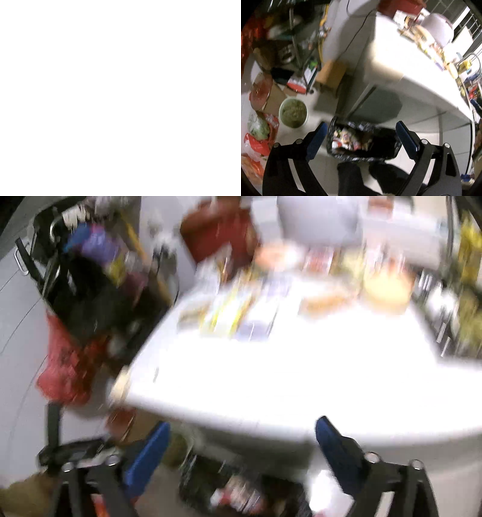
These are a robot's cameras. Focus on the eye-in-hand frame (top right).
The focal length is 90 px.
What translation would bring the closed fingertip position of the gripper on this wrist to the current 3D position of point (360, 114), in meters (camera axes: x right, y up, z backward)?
(-0.009, -0.052, -0.344)

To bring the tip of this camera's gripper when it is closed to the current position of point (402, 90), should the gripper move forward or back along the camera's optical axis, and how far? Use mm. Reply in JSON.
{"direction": "forward", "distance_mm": 41}

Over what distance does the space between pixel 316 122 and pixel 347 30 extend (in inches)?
31.95

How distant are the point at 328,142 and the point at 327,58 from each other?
743mm

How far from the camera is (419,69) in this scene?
0.154m

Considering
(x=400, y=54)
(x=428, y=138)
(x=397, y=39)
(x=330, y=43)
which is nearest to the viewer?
(x=400, y=54)

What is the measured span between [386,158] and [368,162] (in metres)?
0.360

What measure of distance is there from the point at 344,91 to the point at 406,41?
0.810m

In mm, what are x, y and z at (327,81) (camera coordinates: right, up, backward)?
(-276, 130, -698)

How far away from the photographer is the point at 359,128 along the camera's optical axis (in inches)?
17.48

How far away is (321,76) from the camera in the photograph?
2.287ft

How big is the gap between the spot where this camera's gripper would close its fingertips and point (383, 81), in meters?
0.073

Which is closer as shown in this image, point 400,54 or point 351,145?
point 400,54

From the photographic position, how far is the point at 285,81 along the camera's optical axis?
0.649 metres

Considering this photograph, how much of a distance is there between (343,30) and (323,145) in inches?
37.33

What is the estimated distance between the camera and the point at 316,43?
55.5 centimetres

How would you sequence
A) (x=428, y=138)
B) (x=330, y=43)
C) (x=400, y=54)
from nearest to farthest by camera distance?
(x=400, y=54) < (x=330, y=43) < (x=428, y=138)

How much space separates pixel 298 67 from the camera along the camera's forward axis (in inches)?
19.78

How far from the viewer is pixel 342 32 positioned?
22.17 inches

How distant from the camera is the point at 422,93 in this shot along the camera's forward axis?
0.166m

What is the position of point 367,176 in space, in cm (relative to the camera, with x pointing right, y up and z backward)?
(5.1, -74.2, -63.8)

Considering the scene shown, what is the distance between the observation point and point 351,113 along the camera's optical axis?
490 millimetres

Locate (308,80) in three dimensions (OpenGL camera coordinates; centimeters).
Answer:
(-48.7, 15.6, -72.9)

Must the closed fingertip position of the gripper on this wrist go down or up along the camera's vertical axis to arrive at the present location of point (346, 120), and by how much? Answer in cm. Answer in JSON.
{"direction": "down", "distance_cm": 7.6}

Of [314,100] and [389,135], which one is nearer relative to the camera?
[389,135]

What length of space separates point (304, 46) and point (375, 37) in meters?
0.704

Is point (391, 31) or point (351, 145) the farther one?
point (351, 145)
